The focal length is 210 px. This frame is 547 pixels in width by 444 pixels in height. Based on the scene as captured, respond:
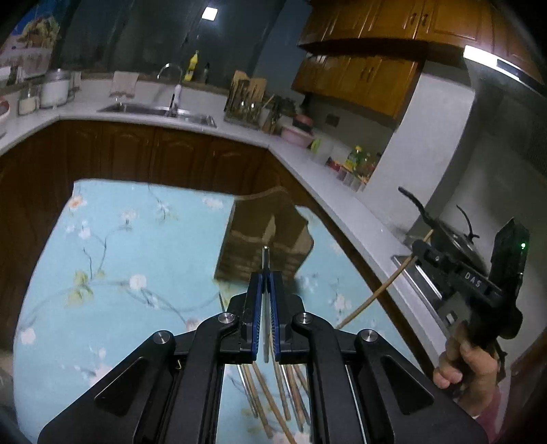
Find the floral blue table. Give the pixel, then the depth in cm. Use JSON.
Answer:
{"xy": [120, 246], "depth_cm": 34.4}

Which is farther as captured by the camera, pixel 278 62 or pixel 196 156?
pixel 278 62

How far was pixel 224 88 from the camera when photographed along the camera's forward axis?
143.0 centimetres

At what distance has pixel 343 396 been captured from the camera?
0.120 feet

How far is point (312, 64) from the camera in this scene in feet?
4.420

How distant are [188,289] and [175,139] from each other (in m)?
1.039

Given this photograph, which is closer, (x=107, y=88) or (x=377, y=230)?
(x=377, y=230)

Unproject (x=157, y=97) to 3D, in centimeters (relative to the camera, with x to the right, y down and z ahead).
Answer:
(-83.9, -99.9, 129.1)

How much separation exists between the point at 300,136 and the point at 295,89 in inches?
20.15

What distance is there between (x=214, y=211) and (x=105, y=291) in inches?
13.91

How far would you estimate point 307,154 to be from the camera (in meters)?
1.497

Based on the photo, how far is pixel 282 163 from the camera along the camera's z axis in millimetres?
1124

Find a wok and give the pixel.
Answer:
[455,239]

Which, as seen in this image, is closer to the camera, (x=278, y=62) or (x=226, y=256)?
(x=226, y=256)

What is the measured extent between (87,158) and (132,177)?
35.4 centimetres

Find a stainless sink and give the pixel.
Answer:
(161, 111)

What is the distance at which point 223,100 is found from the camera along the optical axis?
1.479 metres

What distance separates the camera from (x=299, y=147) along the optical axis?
160.3cm

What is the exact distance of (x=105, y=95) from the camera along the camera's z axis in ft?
3.562

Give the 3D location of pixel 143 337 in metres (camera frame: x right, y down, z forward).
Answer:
(-0.174, 0.164, 0.237)
